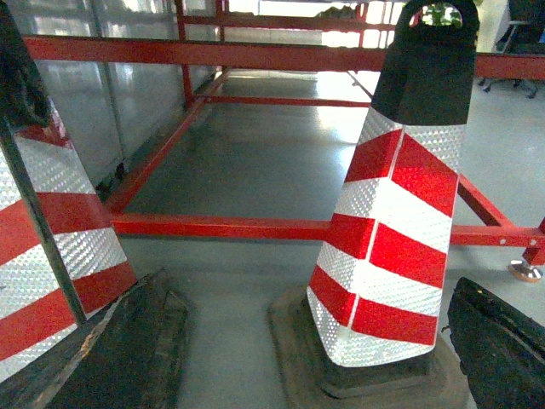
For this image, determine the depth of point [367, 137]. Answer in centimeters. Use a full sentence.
Point [367, 137] lies at roughly 51.3 cm from the camera.
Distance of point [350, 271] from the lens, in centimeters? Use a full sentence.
The distance from the camera to point [350, 271] is 54.7 cm.
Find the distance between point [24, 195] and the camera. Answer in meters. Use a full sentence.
The camera is separated from point [24, 195] by 0.379 m.
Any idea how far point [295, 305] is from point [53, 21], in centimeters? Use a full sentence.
From point [295, 305] to point [53, 21] it is 92.7 cm.
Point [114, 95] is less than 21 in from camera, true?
no
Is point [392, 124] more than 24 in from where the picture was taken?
no
